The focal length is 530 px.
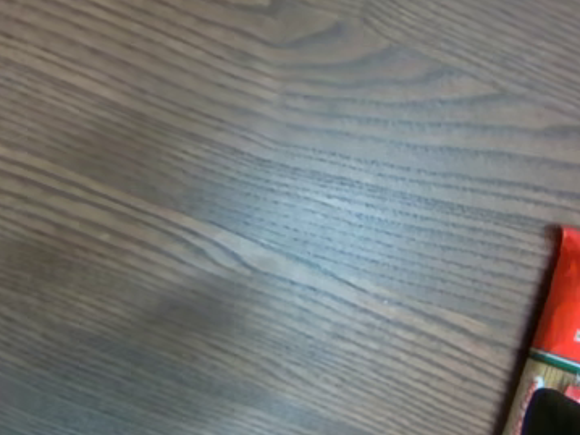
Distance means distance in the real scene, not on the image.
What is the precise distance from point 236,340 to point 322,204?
8.1cm

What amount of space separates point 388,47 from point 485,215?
10.1 centimetres

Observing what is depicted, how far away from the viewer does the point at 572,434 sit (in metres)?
0.082

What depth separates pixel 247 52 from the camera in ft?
0.879

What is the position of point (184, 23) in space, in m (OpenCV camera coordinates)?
(-0.053, -0.098, 0.263)

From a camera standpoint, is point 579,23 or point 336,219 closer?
point 336,219

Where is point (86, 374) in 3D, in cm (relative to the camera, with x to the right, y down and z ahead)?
(-10.1, 7.8, 24.8)

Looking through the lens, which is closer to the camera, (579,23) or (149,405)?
(149,405)

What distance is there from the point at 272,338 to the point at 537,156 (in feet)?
0.560

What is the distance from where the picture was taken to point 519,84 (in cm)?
29.3

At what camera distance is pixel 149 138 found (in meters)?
0.258

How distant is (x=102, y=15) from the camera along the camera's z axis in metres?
0.256

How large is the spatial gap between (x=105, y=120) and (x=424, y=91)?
164 mm

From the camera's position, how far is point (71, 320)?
24.8 centimetres

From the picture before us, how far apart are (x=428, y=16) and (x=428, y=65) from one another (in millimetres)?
26

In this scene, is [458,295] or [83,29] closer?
[83,29]

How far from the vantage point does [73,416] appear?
24.7cm

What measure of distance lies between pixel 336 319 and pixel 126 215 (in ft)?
0.388

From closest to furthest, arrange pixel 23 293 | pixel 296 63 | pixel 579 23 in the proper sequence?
pixel 23 293
pixel 296 63
pixel 579 23

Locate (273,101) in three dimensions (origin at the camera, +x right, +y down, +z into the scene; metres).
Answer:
(-0.009, -0.059, 0.269)

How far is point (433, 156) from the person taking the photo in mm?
283

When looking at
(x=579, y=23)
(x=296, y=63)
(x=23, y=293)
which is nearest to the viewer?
(x=23, y=293)

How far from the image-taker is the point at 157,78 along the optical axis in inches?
10.21
